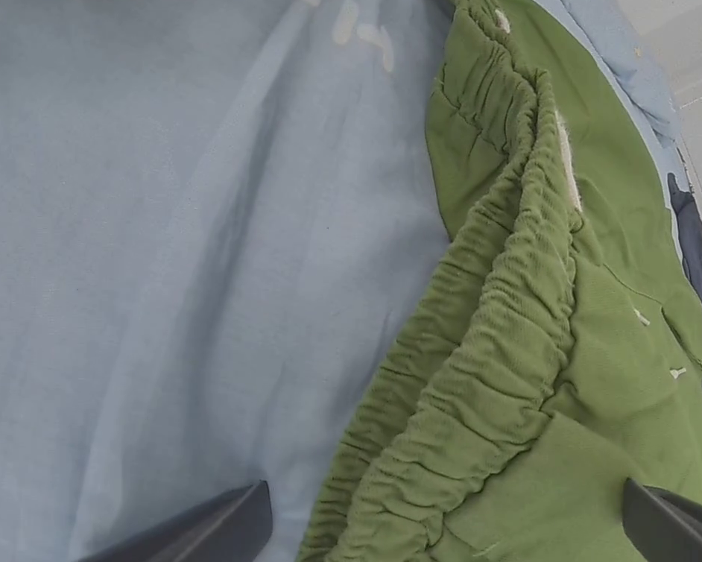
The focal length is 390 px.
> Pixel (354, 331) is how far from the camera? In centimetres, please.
about 10.9 cm
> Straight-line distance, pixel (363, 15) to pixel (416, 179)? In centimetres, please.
about 8.2 cm
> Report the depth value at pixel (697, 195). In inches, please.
about 33.1 in
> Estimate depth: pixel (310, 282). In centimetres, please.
about 10.6 cm
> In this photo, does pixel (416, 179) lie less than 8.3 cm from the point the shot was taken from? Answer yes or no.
no
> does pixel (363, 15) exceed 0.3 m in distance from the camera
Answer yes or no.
no
